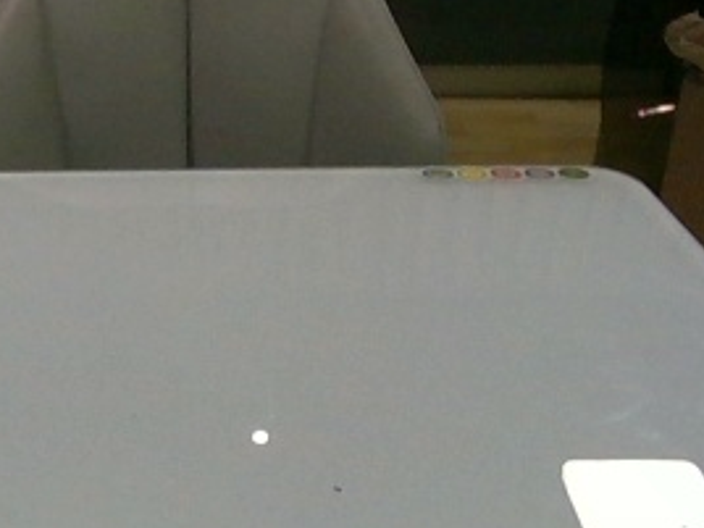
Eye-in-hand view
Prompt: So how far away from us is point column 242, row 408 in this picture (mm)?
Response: The camera is 586 millimeters from point column 242, row 408.

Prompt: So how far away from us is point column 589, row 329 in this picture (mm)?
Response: The camera is 695 millimeters from point column 589, row 329.

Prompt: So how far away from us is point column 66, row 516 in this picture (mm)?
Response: The camera is 491 millimeters from point column 66, row 516.

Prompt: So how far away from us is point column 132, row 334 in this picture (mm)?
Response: The camera is 651 millimeters from point column 132, row 334.

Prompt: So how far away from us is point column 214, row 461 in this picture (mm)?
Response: The camera is 541 millimeters from point column 214, row 461.

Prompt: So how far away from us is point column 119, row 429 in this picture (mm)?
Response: The camera is 557 millimeters from point column 119, row 429.

